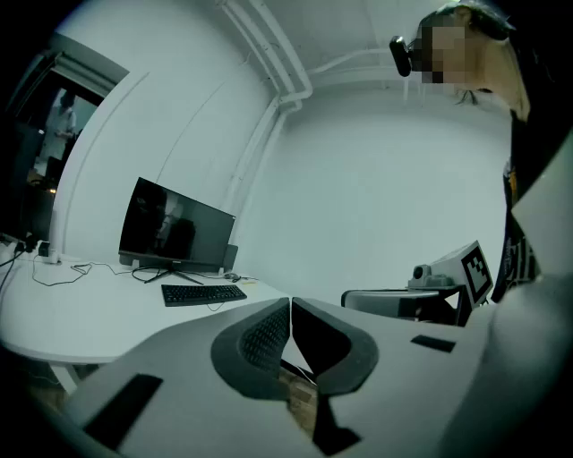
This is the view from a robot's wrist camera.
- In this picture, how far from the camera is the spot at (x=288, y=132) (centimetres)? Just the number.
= 150.9
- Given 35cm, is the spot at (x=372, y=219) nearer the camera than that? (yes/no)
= no
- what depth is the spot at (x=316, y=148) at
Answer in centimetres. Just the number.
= 123.8
